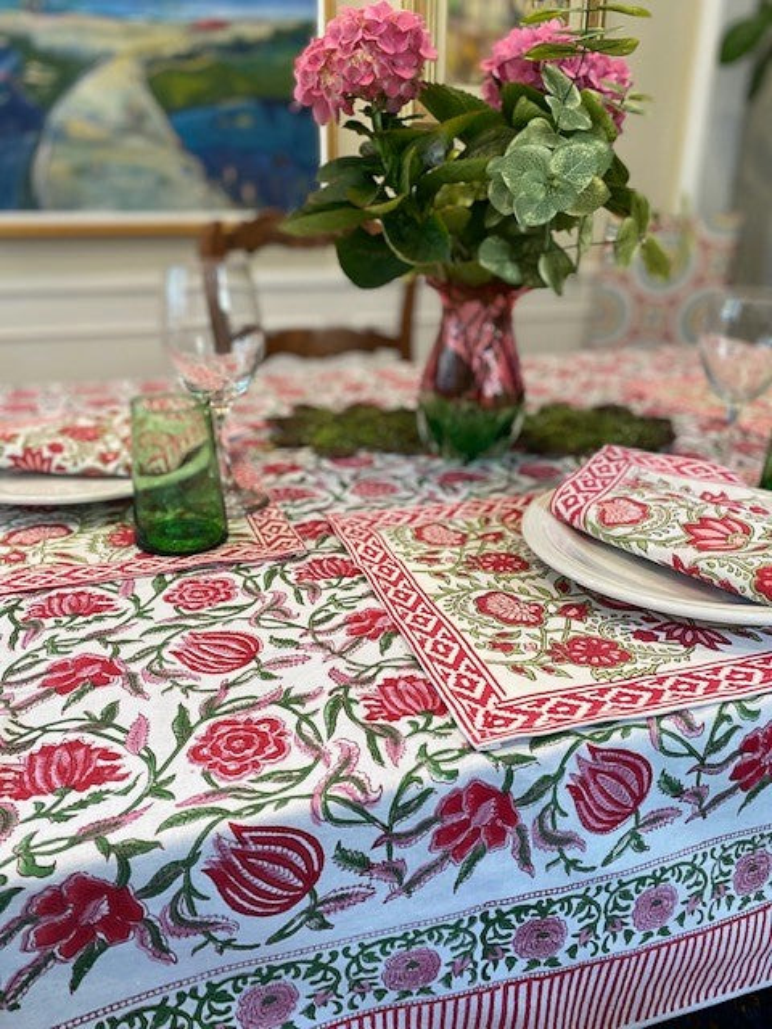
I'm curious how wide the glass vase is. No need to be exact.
10 centimeters.
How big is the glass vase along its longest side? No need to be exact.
18 centimeters.
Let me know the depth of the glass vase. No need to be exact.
147 centimeters.
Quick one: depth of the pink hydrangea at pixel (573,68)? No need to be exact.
131 centimeters.
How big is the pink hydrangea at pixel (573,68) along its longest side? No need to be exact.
14 centimeters.
